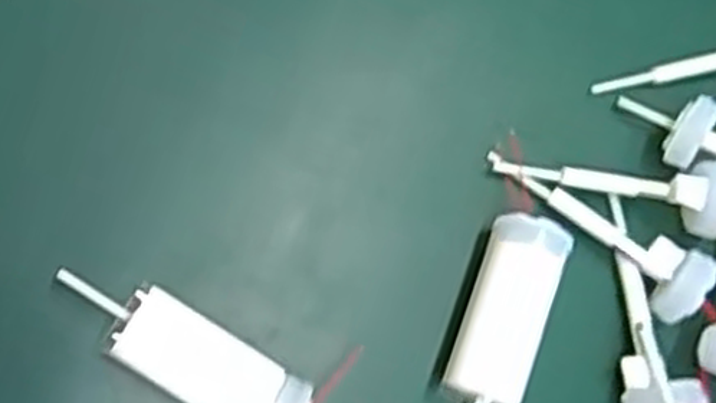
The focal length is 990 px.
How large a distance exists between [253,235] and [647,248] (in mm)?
109

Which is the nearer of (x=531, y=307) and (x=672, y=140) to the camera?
(x=531, y=307)

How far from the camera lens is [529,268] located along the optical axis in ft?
0.875

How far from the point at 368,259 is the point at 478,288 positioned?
0.030 m

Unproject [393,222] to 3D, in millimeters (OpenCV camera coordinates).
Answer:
(10, 6, 278)

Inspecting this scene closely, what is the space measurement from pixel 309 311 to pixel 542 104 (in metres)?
0.096

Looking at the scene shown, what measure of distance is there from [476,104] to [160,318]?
0.114 meters

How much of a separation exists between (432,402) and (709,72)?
13.1 cm

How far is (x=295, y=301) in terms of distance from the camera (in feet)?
0.875

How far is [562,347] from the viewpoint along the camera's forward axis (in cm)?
28.4

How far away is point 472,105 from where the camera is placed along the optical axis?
0.971 feet

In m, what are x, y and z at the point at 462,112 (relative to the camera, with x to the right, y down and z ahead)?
(0.030, -0.026, 0.294)

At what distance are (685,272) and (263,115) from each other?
0.123 metres

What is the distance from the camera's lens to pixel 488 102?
297 mm

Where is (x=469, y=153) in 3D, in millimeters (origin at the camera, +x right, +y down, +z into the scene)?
(32, -14, 290)

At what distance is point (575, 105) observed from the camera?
302mm

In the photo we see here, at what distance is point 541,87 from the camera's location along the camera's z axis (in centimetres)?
30.3

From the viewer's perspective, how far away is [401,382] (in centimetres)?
26.8

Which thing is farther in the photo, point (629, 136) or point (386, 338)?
point (629, 136)

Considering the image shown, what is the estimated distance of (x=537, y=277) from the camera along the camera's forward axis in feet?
0.874

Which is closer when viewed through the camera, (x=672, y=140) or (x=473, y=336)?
(x=473, y=336)
